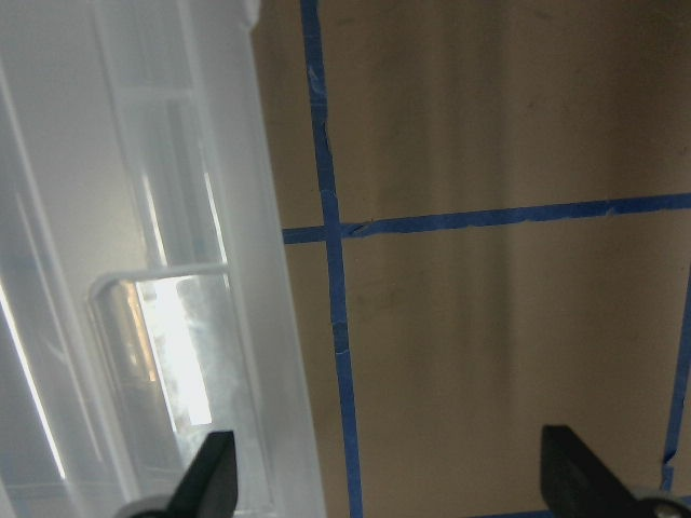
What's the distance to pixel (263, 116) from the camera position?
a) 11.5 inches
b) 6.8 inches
a) 11.5 inches
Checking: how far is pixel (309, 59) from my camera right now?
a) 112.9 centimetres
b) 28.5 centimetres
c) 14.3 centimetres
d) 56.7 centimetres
b) 28.5 centimetres
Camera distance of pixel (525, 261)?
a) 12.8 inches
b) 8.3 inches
a) 12.8 inches
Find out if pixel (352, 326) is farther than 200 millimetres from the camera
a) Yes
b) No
a) Yes
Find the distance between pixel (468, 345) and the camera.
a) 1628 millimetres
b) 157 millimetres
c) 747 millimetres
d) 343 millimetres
d) 343 millimetres
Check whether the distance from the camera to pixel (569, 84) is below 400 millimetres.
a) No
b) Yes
b) Yes
